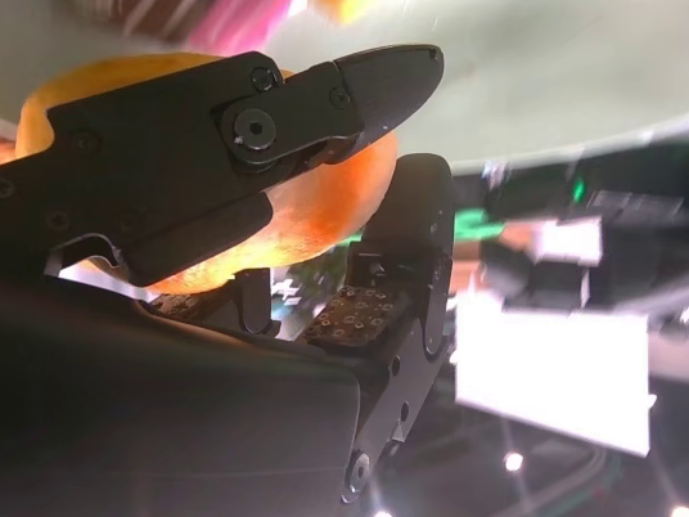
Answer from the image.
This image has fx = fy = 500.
**Question:** When you look at this photo, can you tell me which of the two, the point at (622, 362) or the point at (465, 346), is positioned farther away from the camera that took it?
**Answer:** the point at (465, 346)

**Question:** depth from camera for the point at (477, 363)
No need to be exact.
**Answer:** 259 cm

**Question:** is the point at (512, 329) closer than 400 cm to the camera
True or false?
**Answer:** true

**Question:** depth from camera for the point at (545, 408)
No need to be exact.
**Answer:** 228 cm

**Question:** Looking at this photo, is the point at (552, 340) or the point at (509, 503) farther from where the picture was taken?
**Answer:** the point at (509, 503)

